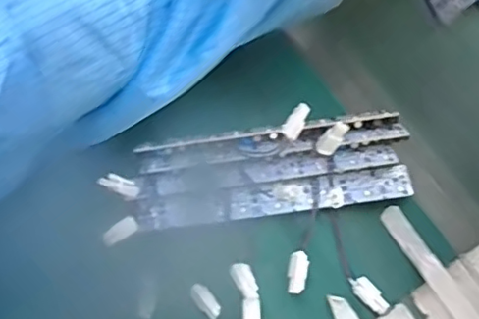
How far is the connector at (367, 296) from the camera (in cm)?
37.6
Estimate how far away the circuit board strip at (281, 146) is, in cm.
41.2
